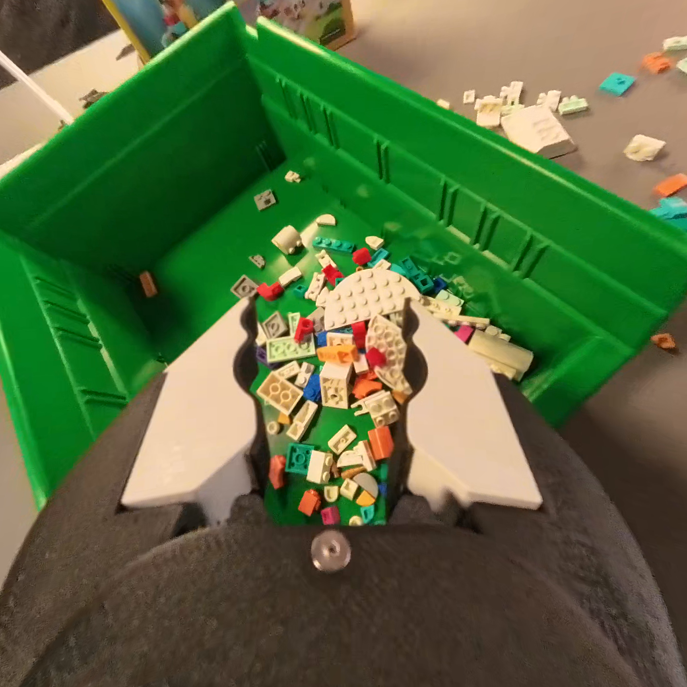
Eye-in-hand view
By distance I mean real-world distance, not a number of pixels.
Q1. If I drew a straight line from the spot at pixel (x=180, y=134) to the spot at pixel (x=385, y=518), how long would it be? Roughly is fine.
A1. 0.28 m

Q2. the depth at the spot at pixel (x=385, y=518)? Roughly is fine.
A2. 0.18 m

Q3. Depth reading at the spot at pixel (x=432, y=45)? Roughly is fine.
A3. 0.29 m

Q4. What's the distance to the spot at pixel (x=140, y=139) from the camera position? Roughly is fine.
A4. 0.21 m

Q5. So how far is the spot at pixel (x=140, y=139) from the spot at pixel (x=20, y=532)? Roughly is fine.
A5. 0.28 m

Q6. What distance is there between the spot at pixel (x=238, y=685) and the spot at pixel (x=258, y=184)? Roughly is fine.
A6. 0.30 m

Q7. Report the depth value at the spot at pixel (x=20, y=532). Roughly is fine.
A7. 0.22 m

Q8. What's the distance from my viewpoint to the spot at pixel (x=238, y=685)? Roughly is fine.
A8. 0.04 m

